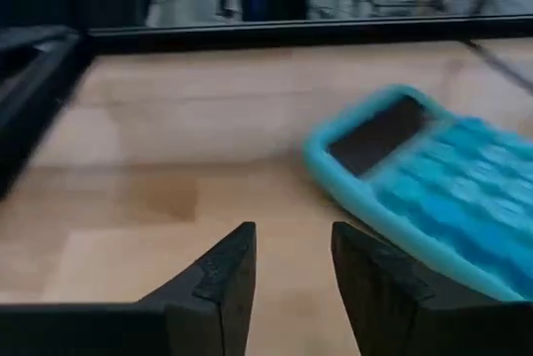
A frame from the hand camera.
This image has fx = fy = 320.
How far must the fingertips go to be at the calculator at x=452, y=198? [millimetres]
Around 95 mm
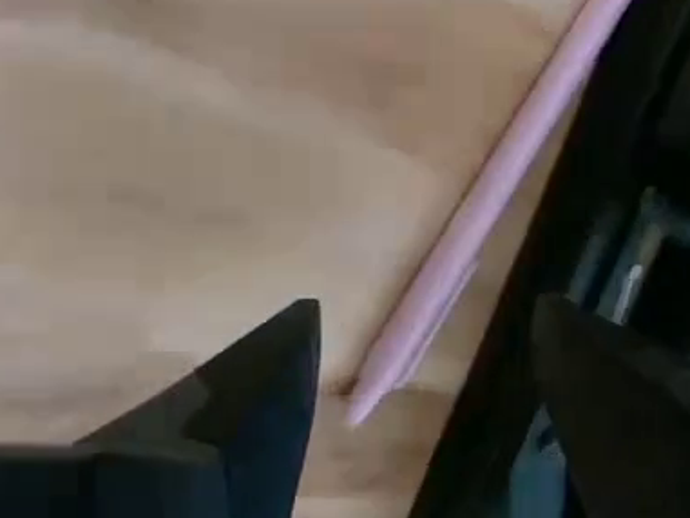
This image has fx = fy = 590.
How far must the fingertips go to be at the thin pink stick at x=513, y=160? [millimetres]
Around 53 mm
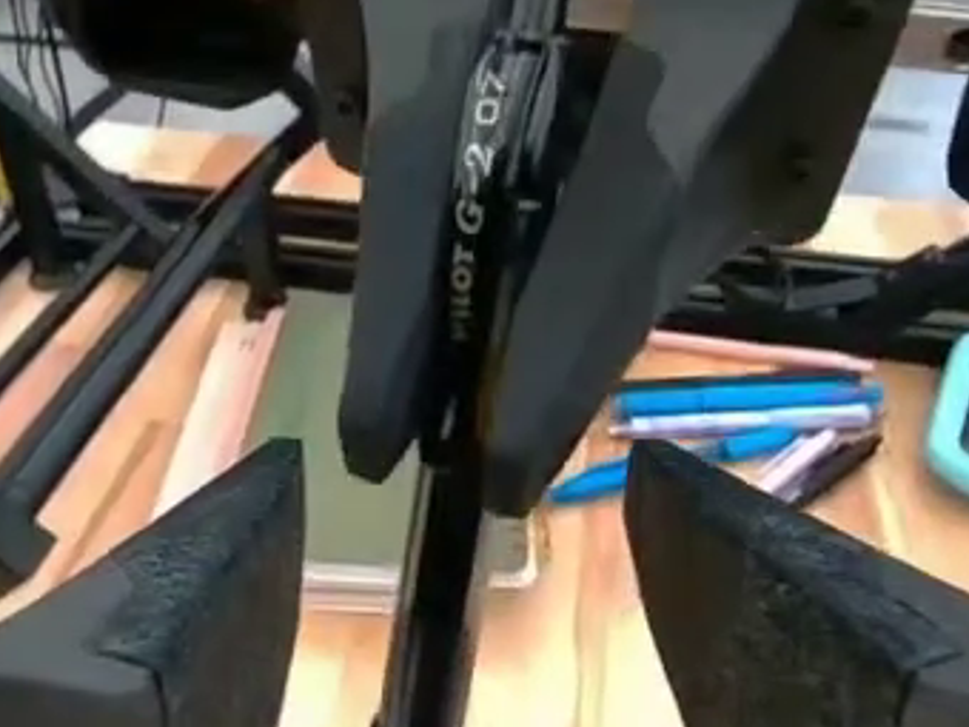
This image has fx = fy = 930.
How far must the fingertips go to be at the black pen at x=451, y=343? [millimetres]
Around 22 mm
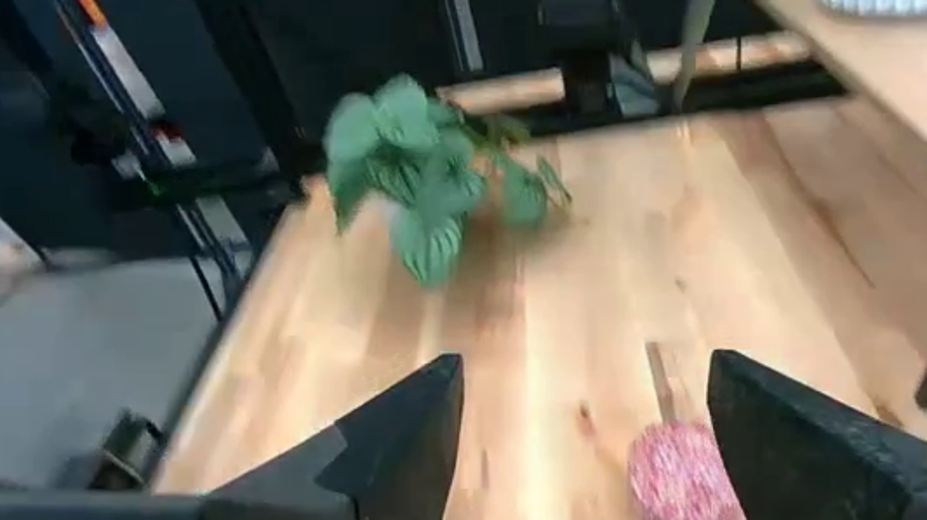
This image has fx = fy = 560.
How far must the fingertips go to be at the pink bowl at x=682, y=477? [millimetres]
Around 220 mm
